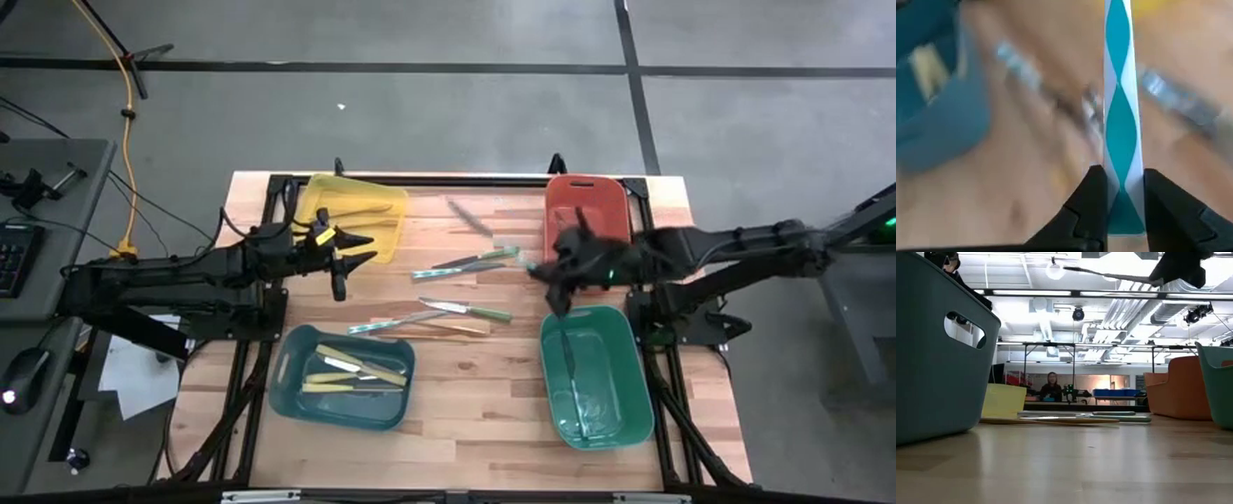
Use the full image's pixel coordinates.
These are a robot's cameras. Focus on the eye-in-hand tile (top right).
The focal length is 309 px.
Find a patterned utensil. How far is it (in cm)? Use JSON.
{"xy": [1116, 205], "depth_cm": 9.6}
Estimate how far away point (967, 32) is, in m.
0.478
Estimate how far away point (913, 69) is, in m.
0.524
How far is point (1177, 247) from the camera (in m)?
0.070
